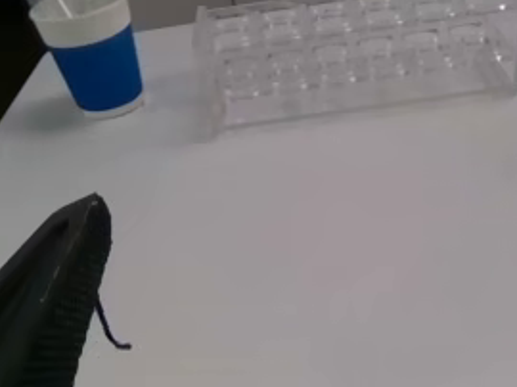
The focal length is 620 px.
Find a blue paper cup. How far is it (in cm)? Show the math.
Location: (89, 41)
Opposite edges: (53, 58), (135, 45)
Size in pixels = √((135 - 53)² + (58 - 45)²) = 83 px
Physical size ≈ 6.5 cm
Depth = focal length × physical size / size in pixels = 620 × 6.5 / 83 = 48.6 cm
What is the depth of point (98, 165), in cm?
47.0
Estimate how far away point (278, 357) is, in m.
0.312
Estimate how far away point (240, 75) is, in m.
0.463
